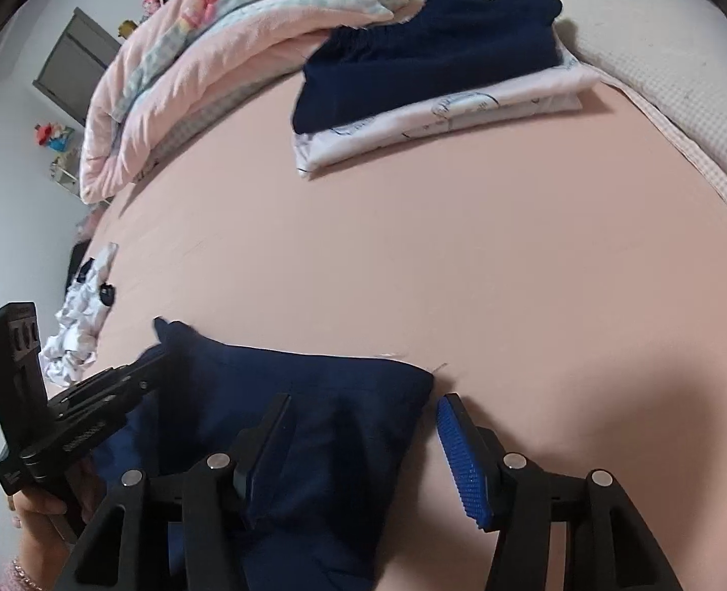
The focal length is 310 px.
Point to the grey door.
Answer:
[76,63]

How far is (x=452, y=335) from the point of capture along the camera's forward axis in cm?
13.3

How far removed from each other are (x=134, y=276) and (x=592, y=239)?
53.8 cm

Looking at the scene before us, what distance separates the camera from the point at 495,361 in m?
0.118

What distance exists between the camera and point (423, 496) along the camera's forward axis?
4.17 inches

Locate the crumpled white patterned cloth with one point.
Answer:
[81,326]

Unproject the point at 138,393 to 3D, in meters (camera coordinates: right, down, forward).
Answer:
(-0.147, 0.061, 0.156)

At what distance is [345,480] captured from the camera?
120 millimetres

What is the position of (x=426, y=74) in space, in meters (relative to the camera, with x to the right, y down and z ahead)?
(0.042, -0.153, 0.172)

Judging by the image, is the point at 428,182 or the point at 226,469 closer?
the point at 226,469

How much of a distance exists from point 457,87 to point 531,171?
0.079 metres

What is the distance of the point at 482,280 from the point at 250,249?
18.0 centimetres

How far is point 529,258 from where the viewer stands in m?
0.130

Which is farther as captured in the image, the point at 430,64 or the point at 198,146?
the point at 198,146

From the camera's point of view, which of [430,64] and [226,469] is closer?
[226,469]

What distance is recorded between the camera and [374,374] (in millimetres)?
137

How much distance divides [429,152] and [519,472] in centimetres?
19.3

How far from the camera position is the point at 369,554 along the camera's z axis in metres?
0.101

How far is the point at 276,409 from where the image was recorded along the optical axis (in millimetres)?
96

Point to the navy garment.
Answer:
[294, 412]
